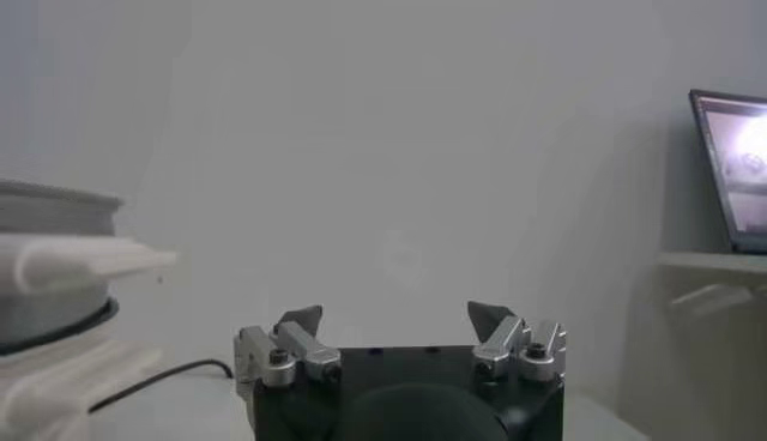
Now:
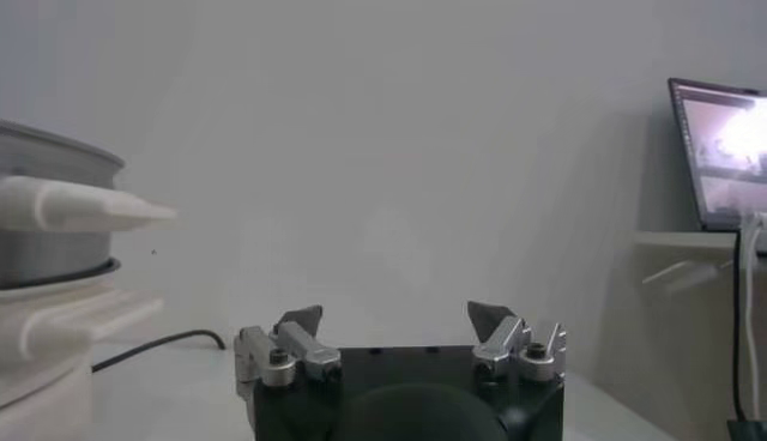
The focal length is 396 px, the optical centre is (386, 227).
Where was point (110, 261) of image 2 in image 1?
[108, 305]
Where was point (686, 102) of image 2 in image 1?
[709, 114]
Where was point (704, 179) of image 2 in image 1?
[732, 196]
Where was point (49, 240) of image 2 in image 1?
[37, 297]
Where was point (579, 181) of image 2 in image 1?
[598, 199]
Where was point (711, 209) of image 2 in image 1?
[742, 227]
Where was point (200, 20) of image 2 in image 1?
[207, 46]
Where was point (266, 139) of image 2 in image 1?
[274, 163]
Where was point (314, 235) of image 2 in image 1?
[324, 260]
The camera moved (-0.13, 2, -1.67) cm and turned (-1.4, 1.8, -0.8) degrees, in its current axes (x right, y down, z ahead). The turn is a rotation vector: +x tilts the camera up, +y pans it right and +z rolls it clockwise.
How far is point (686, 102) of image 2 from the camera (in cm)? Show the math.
Same point in image 1: (709, 114)
Lens distortion: small
Without the rotation = (709, 114) rotated by (1.4, -1.8, 0.8) degrees = (693, 111)
Shift in y = 111 - 102 = 9 px, too small to triangulate
Estimated depth ≈ 60.8 cm
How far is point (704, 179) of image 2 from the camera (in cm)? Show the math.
Same point in image 1: (732, 196)
Lens distortion: small
Without the rotation = (732, 196) rotated by (1.4, -1.8, 0.8) degrees = (712, 192)
Shift in y = 192 - 179 = 13 px
Pixels from centre = 192 - 227 = -35 px
Depth = (focal length · move down - pixels from centre · move ahead) / shift = (396 · 2 - (-35) · (-1.67)) / 13 = (792 - 58.45) / 13 = 733.55 / 13 = 56.4 cm
